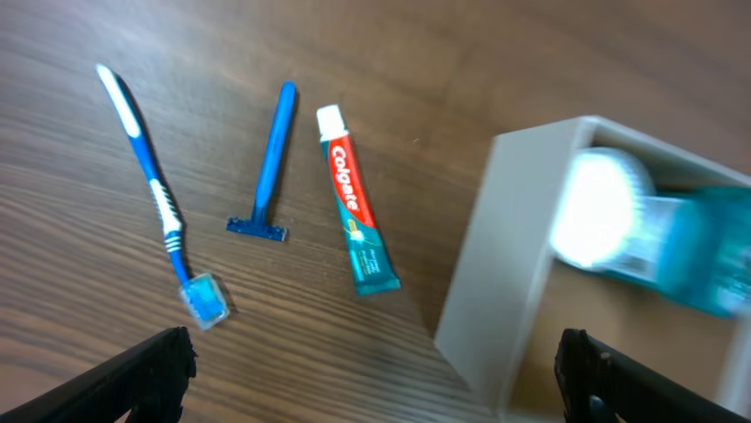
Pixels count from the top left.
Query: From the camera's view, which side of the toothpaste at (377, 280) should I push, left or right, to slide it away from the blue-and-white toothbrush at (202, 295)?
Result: Left
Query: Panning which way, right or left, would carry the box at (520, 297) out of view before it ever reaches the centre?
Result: Left
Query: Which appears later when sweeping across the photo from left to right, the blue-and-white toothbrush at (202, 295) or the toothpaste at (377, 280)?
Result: The toothpaste
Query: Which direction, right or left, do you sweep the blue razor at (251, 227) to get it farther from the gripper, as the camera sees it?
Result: Left
